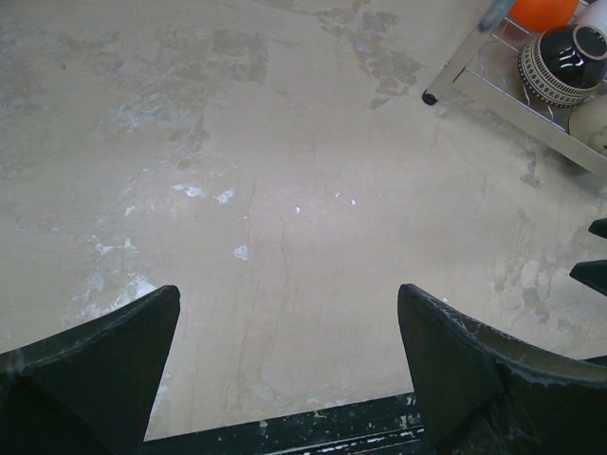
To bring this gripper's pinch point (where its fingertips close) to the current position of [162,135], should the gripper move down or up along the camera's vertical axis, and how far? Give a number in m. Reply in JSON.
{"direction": "up", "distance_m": 0.140}

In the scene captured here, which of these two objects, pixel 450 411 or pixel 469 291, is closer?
pixel 450 411

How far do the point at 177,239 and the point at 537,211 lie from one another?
1.563 ft

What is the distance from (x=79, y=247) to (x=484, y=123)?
548 mm

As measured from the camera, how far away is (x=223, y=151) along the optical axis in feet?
1.473

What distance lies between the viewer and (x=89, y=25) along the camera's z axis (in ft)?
1.510

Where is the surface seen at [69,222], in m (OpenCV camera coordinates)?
(-0.259, -0.009, 0.397)

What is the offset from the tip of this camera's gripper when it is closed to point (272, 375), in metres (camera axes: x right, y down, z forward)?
(-0.030, 0.131, 0.246)

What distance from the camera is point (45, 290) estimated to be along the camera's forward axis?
37.6 cm

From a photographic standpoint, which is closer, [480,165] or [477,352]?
[477,352]

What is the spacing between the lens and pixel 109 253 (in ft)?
1.300

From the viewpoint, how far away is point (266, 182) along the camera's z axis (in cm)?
44.9

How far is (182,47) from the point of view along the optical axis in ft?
1.560

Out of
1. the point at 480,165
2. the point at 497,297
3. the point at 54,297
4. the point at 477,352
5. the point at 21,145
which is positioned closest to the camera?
the point at 477,352

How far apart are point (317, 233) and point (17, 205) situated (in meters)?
0.329

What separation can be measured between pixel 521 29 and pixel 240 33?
0.407 meters

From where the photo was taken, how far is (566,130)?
51.7cm

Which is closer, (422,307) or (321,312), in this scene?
(422,307)

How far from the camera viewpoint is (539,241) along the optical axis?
0.497 m

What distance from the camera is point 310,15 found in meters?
0.526

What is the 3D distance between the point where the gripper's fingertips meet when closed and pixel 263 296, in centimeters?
27.3

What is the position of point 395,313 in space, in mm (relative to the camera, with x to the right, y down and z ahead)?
(104, 98, 436)

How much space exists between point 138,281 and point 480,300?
405 millimetres

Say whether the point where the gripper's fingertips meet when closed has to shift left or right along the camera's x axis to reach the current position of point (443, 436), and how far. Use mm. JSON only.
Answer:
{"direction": "right", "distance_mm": 44}

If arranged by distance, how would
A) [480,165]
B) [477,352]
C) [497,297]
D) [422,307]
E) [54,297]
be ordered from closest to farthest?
[477,352] → [422,307] → [54,297] → [497,297] → [480,165]

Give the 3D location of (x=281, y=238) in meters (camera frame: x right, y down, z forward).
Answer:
(-0.032, 0.009, 0.434)

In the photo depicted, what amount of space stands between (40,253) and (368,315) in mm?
363
